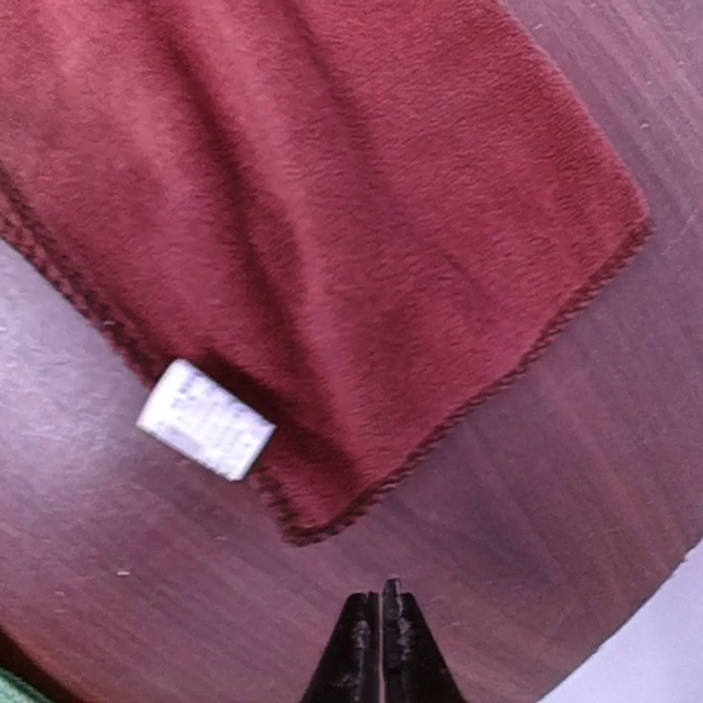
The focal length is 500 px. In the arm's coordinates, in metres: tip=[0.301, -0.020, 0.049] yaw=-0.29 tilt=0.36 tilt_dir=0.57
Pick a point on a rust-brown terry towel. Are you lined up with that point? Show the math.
Rust-brown terry towel: pixel (347, 205)
Spot straight below the gripper: (348, 534)
Gap right in the picture ≈ 0.002 m
Gap up in the picture ≈ 0.084 m
Picture right, in the arm's axes = (cos(yaw), sin(yaw)) = (cos(-0.29), sin(-0.29)) = (0.958, -0.286)
Picture up, in the arm's axes = (-sin(yaw), cos(yaw)) = (0.286, 0.958)
Move = gap right × picture right + gap up × picture up = 0.002 × (0.958, -0.286) + 0.084 × (0.286, 0.958) = (0.026, 0.080) m
New position = tip + move = (0.301, -0.020) + (0.026, 0.080) = (0.327, 0.060) m
Length of the move = √(0.026² + 0.080²) = 0.084 m
Lined up (within 0.02 m)? 0.084 ≥ 0.02, so no
